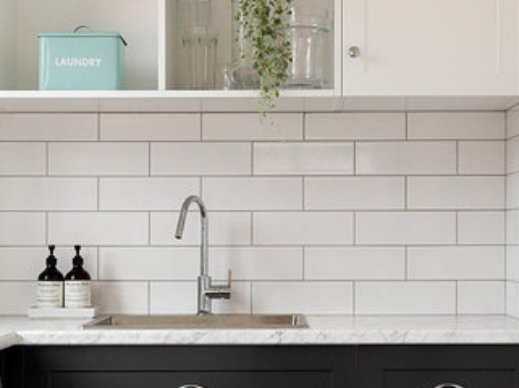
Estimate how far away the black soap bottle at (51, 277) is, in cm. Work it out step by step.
Endpoints: (51, 245), (49, 308)
Physical size ~ 18.8 cm
Apparent size = sqrt((51 - 49)**2 + (308 - 245)**2) = 63 px
Focal length ~ 1100 px
Distance from the camera = focal length * physical size / apparent size = 1100 * 18.8 / 63 = 328.3 cm
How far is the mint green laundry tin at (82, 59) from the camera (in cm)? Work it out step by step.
Endpoints: (38, 59), (124, 59)
Physical size ~ 23.9 cm
Apparent size = 124 - 38 = 86 px
Distance from the camera = focal length * physical size / apparent size = 1100 * 23.9 / 86 = 305.7 cm
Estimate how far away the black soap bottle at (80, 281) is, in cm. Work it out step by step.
Endpoints: (76, 244), (79, 309)
Physical size ~ 19.3 cm
Apparent size = sqrt((79 - 76)**2 + (309 - 244)**2) = 65 px
Distance from the camera = focal length * physical size / apparent size = 1100 * 19.3 / 65 = 326.6 cm
